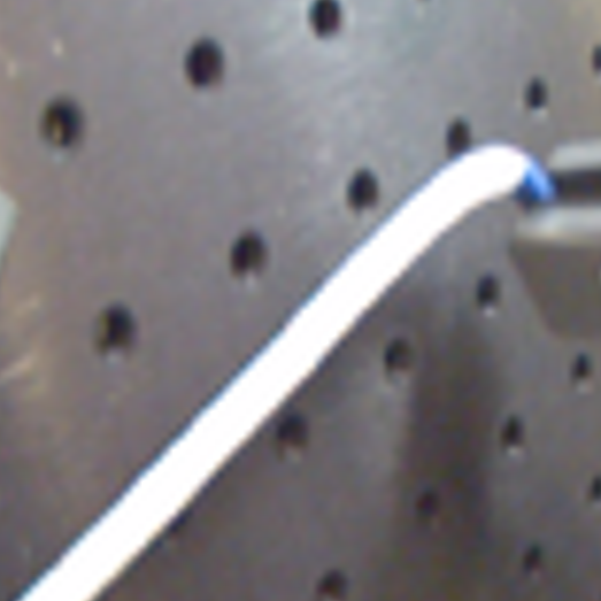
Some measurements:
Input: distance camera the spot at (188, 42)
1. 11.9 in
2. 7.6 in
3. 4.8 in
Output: 3. 4.8 in
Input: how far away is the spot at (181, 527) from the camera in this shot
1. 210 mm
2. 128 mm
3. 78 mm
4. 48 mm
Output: 2. 128 mm
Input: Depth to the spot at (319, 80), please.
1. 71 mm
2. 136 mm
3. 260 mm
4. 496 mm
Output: 2. 136 mm
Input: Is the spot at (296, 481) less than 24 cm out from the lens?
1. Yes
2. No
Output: 1. Yes
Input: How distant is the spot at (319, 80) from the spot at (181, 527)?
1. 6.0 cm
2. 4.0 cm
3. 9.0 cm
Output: 1. 6.0 cm
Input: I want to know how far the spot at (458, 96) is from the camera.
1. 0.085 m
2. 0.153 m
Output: 2. 0.153 m
